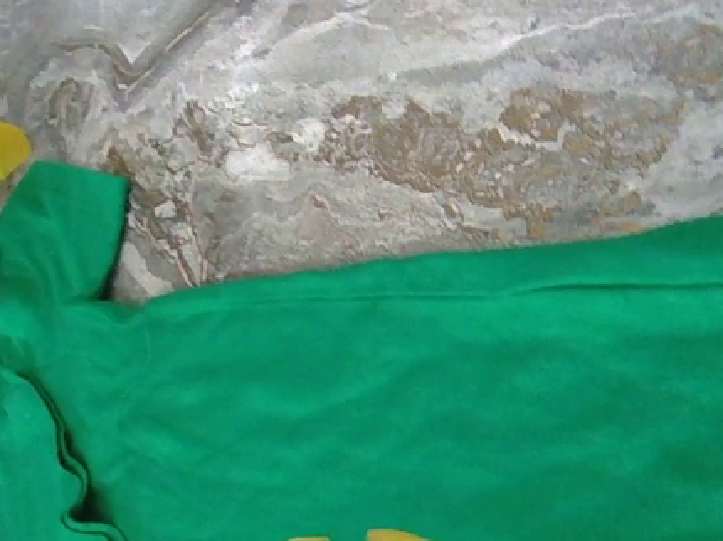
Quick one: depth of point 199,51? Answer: I'd say 29.7 centimeters.
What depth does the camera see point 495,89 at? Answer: It's about 20.3 centimeters away.
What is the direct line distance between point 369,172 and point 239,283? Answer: I'd say 7.3 centimeters.
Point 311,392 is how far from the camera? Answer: 23.7 centimeters or so.
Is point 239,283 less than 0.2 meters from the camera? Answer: nope
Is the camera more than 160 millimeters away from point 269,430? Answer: yep
